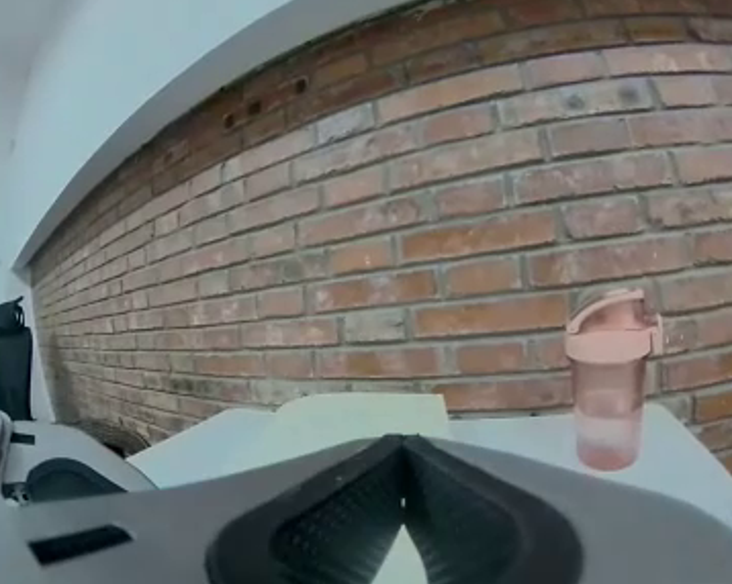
<question>Distance of the spot at pixel (448,274) from the lens? Answer in a sentence.</question>
<answer>In camera coordinates, the spot at pixel (448,274) has a depth of 0.436 meters.</answer>
<question>How far into the scene is the spot at pixel (131,174), counting from the camera? Answer in a sentence.</question>
<answer>The spot at pixel (131,174) is at a depth of 0.808 meters.</answer>
<question>Find a bottle. Give the pixel, then the depth in metres. It may not be in the frame, in which case answer 'none'.</question>
<answer>(614,378), 0.234 meters</answer>
